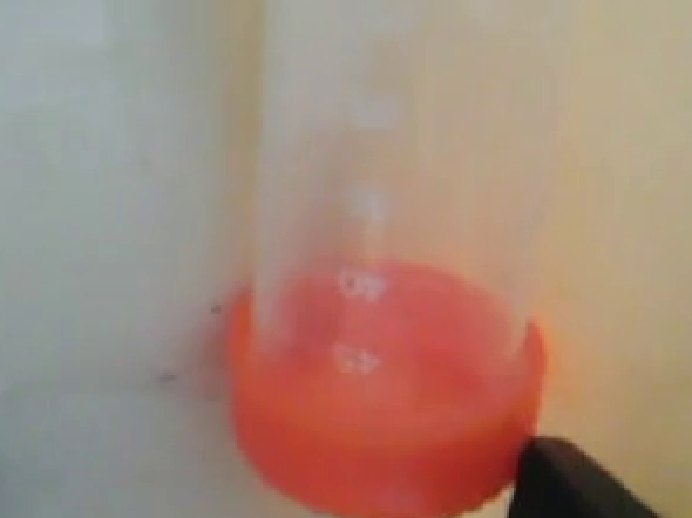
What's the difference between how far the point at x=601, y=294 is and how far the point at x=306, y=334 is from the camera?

Approximately 2.3 cm.

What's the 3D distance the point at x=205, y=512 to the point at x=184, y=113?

Approximately 4.7 cm.

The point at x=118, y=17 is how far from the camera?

Approximately 11.1 cm.

